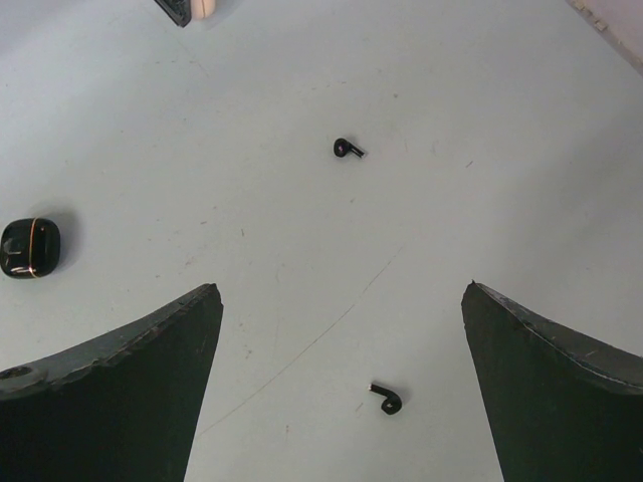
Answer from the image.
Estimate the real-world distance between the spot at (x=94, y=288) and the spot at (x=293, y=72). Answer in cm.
~28.4 centimeters
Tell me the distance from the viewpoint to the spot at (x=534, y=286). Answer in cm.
Close to 39.8 centimeters.
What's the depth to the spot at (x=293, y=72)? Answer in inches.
Depth: 17.8 inches.
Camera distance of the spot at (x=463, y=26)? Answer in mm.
It's about 475 millimeters away.
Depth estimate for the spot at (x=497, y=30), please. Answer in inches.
18.7 inches.
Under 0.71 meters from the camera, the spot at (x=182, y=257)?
Yes.
